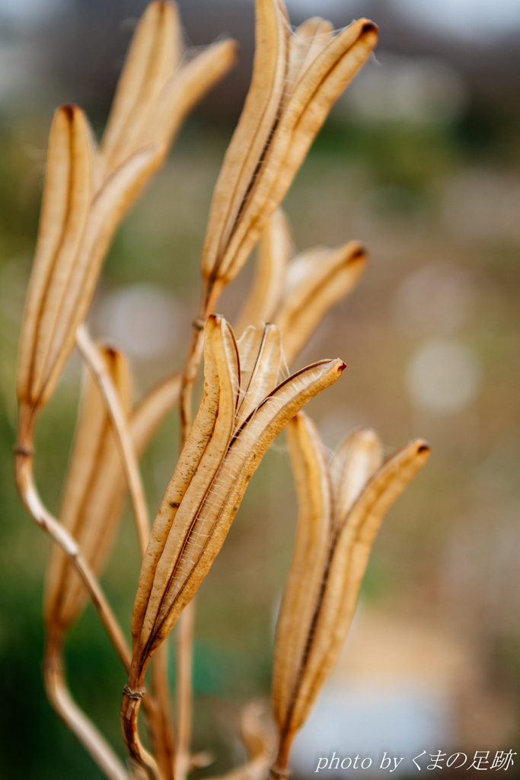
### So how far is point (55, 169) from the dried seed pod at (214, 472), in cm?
6.9 centimeters.

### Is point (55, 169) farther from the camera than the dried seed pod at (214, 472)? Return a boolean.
True

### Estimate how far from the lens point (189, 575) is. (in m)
0.128 meters.

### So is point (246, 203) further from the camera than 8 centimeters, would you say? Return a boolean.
True

